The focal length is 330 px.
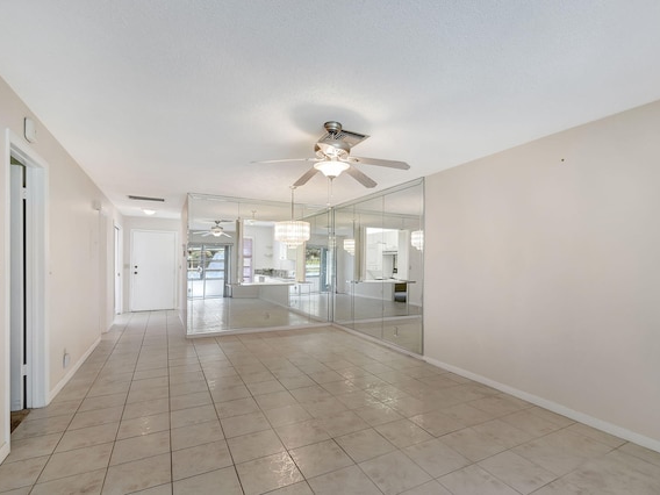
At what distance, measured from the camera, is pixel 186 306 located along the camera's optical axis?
5925mm

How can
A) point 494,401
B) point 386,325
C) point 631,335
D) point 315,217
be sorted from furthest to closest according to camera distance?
point 315,217
point 386,325
point 494,401
point 631,335

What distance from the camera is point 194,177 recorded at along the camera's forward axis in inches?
183

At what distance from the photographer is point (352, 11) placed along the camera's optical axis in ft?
5.05

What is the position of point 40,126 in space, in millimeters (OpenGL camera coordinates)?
(-2405, 1010, -2903)

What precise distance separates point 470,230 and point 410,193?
1.25 metres

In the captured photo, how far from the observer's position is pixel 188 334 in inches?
226

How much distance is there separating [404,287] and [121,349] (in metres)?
4.20

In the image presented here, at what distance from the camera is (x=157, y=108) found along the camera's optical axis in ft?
8.49

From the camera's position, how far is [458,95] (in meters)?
2.26

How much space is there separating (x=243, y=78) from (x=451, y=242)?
2.94 m

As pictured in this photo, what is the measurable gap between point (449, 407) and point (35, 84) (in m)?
3.99

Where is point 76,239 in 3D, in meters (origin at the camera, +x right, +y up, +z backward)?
(-2.90, 0.08, -3.97)

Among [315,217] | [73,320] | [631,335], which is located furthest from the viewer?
[315,217]

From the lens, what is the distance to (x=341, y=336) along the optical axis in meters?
5.81

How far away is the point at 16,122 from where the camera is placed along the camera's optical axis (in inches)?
96.3

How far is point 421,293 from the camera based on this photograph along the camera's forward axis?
4484 millimetres

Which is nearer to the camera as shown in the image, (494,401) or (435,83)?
(435,83)

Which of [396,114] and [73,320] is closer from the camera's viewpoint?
[396,114]

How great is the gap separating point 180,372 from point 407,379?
262cm

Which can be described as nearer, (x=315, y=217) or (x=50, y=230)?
(x=50, y=230)

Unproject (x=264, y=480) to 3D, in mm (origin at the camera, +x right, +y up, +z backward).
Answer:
(-390, -1404, -2034)

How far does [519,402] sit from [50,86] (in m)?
4.50
